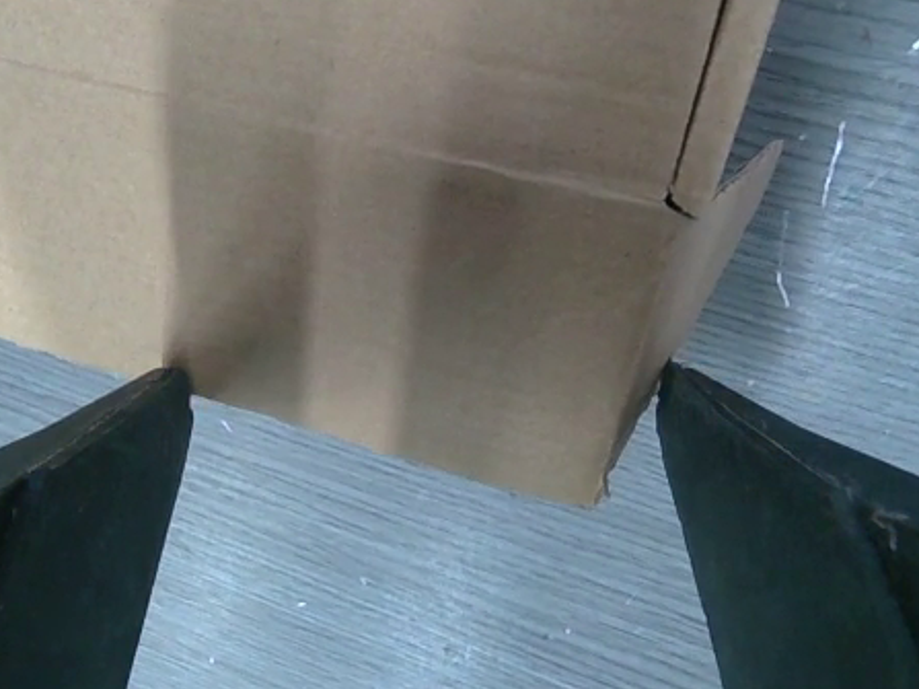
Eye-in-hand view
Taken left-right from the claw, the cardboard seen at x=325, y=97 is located 0.5 inches left.
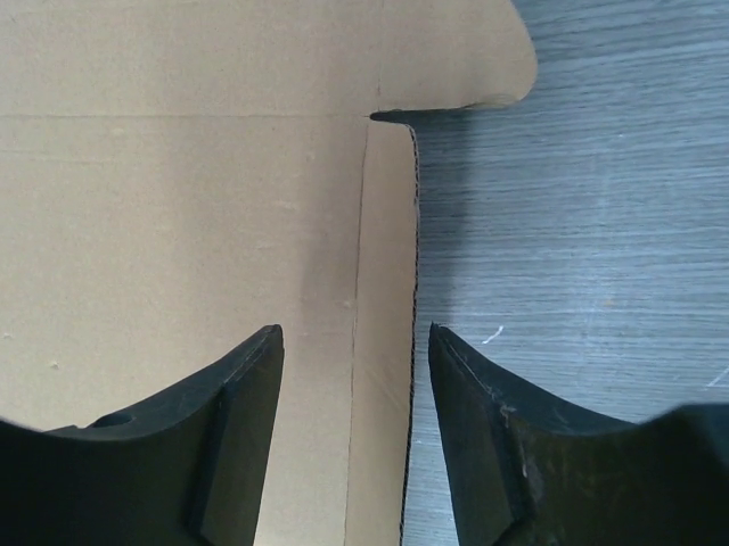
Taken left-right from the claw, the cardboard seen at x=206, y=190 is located 2.7 inches left.
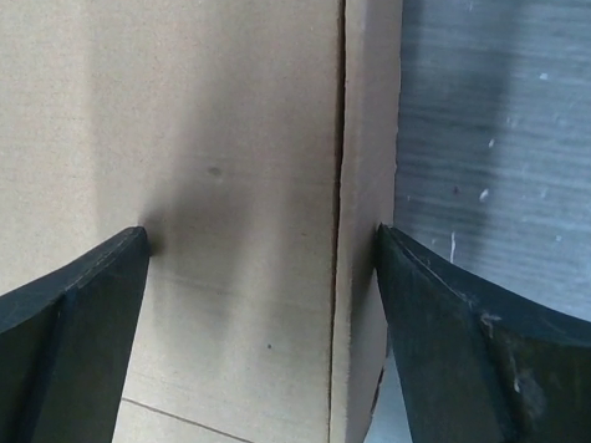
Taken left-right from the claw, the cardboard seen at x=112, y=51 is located 1.7 inches left.
